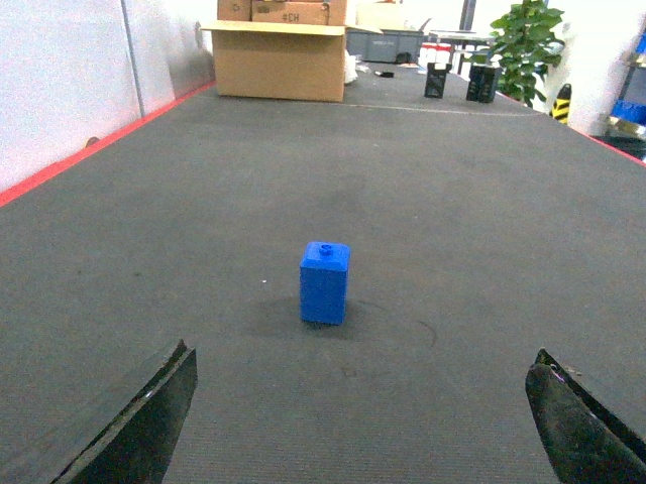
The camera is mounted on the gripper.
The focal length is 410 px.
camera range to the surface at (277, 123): 1.142 m.
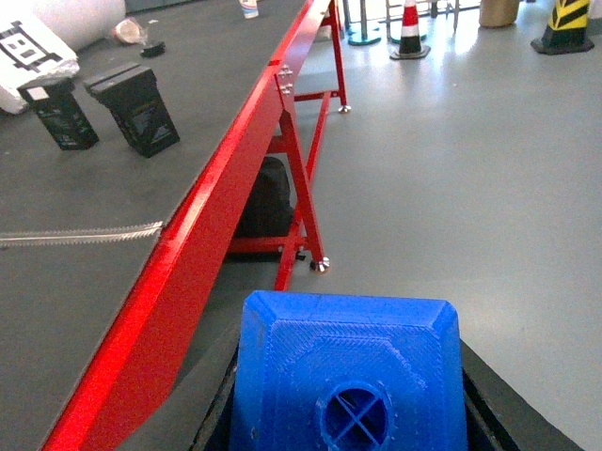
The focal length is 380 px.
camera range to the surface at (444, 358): 0.066 m.
